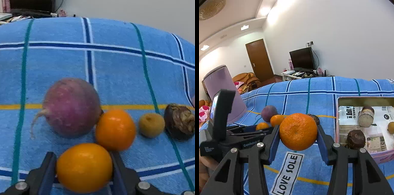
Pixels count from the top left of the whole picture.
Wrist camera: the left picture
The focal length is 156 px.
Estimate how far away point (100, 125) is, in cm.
12.7
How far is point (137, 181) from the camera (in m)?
0.083
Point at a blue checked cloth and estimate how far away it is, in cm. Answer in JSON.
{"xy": [61, 57], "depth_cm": 17.9}
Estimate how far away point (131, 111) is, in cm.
17.2
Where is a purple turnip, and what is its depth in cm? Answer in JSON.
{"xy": [72, 107], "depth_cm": 11.6}
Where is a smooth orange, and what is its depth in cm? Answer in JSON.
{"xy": [85, 167], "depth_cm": 9.5}
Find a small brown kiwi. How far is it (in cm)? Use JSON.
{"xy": [152, 125], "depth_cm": 14.1}
